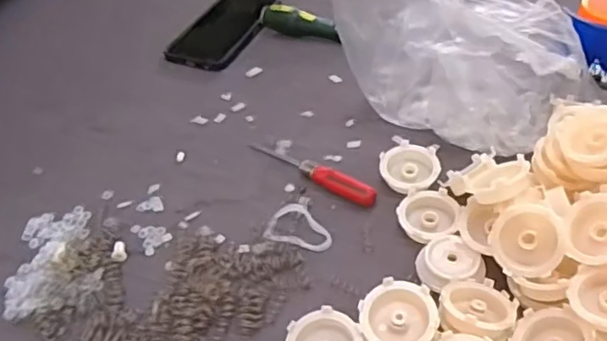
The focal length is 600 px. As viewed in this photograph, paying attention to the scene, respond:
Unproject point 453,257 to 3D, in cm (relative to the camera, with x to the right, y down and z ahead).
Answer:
(12.0, 6.9, 46.5)

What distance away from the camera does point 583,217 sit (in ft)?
1.411

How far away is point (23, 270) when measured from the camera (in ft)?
1.671

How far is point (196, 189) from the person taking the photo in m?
0.573

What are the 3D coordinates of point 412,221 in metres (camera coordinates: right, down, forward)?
(0.096, 0.044, 0.510)

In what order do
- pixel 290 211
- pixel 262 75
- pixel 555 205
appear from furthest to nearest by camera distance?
pixel 262 75 > pixel 290 211 > pixel 555 205

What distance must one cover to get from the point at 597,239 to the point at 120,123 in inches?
18.73

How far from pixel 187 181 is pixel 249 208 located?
76 millimetres

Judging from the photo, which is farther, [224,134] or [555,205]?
[224,134]

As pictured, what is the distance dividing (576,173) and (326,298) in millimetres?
223

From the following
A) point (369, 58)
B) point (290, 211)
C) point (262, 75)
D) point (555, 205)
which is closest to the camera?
point (555, 205)

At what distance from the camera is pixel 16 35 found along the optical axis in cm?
78.9

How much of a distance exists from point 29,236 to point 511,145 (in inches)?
17.11

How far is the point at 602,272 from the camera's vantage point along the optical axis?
404 mm

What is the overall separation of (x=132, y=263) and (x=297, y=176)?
0.532 ft

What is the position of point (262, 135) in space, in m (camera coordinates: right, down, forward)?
(-0.038, -0.034, 0.618)

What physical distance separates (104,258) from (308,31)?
1.233 feet

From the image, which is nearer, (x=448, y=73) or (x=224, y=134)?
(x=448, y=73)

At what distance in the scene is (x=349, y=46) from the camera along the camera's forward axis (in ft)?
1.960

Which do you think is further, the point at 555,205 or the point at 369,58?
the point at 369,58

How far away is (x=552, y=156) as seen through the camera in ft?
1.556

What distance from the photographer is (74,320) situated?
0.468 metres

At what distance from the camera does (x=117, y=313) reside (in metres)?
0.462
